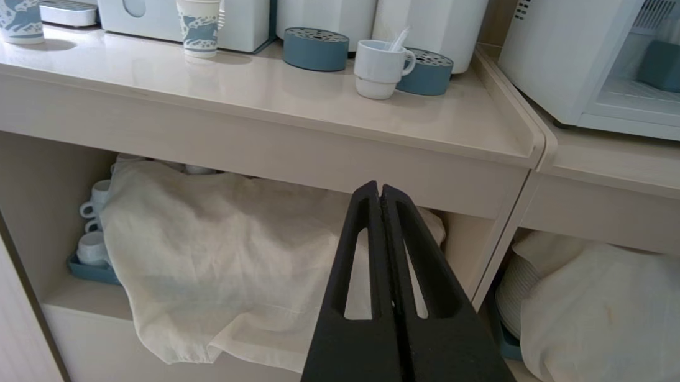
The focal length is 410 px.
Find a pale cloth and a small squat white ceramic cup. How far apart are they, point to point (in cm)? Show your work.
Pale cloth: pixel (221, 239), depth: about 81.3 cm
Small squat white ceramic cup: pixel (91, 247), depth: about 86.5 cm
Gap across the image: about 29.4 cm
Depth gap = 86.5 - 81.3 = 5.2 cm
Total distance = sqrt(gap across the image^2 + depth gap^2) = sqrt(29.4^2 + 5.2^2) = 29.9 cm
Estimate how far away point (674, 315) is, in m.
0.749
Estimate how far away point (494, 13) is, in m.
1.041
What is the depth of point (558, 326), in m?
0.783
